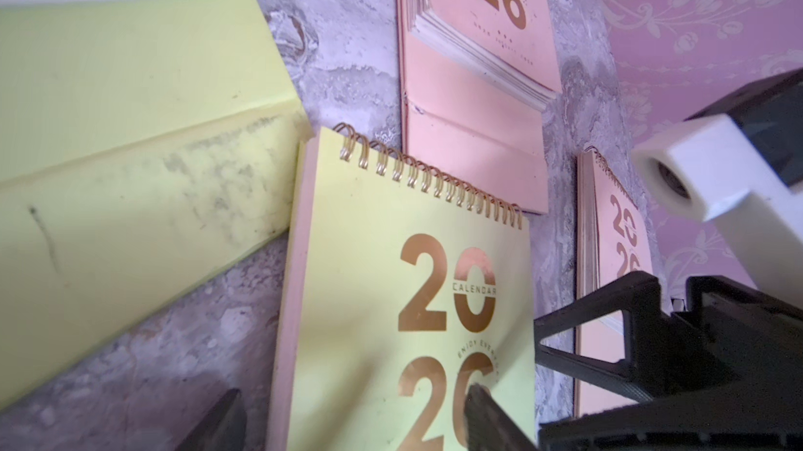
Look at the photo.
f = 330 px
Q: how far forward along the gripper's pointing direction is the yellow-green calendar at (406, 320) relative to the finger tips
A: Around 31 mm forward.
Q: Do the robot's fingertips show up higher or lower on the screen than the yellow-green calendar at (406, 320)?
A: In the photo, the robot's fingertips appear lower than the yellow-green calendar at (406, 320).
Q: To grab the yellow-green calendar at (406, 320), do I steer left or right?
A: Right, judging by the image.
